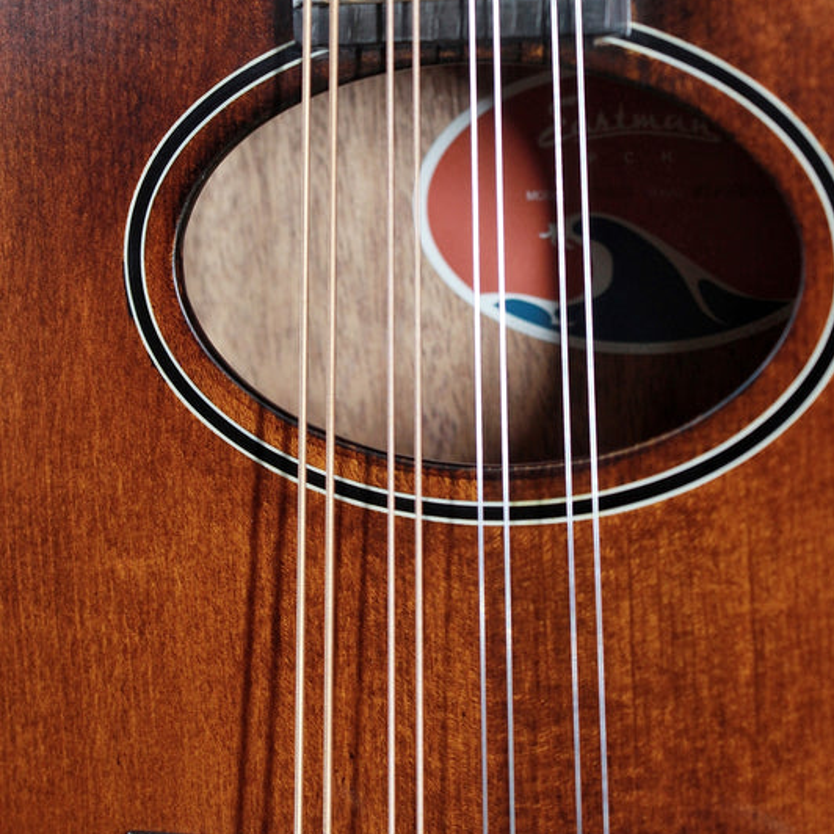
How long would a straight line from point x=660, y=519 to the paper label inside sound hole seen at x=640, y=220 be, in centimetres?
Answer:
Approximately 6 centimetres
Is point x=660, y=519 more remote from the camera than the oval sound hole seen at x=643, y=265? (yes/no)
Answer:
No
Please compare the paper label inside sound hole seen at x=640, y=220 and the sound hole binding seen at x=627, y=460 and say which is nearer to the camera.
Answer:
The sound hole binding
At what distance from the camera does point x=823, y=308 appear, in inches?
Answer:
Approximately 9 inches
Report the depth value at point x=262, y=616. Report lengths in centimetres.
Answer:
Approximately 24 centimetres
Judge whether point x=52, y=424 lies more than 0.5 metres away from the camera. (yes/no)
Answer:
No
